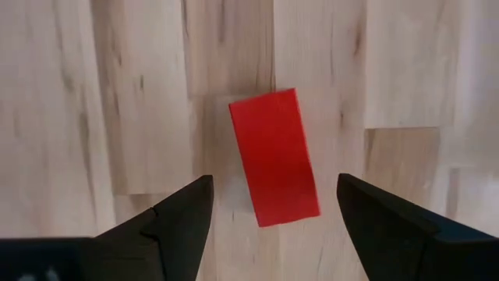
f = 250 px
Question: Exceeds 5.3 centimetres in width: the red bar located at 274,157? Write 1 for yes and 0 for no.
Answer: 0

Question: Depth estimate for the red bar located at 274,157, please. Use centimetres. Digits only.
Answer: 11.2

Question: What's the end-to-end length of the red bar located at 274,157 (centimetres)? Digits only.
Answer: 5.9

